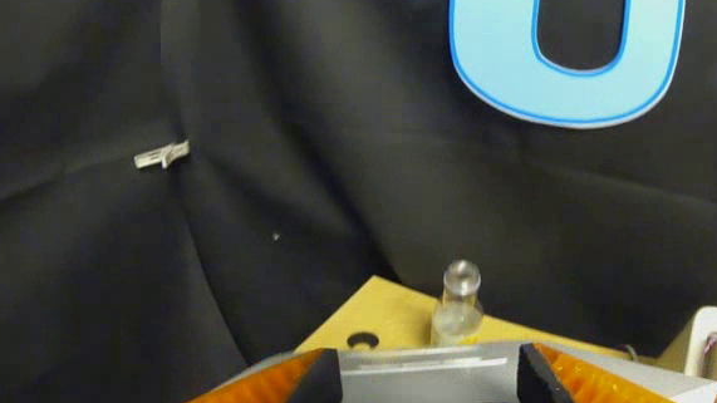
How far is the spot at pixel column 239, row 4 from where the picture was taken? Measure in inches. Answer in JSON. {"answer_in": 21.4}
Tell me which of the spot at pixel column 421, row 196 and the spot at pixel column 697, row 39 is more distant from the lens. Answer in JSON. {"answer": "spot at pixel column 421, row 196"}
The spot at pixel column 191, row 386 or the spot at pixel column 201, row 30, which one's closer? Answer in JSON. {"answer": "spot at pixel column 201, row 30"}
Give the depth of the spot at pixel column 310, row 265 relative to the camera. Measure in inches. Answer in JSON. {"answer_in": 29.8}
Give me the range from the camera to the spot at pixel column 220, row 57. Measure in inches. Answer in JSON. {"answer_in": 23.5}
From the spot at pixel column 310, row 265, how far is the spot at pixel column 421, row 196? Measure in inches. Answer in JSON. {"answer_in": 12.1}
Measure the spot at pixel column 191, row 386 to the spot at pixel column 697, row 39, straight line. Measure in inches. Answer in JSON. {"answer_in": 47.2}
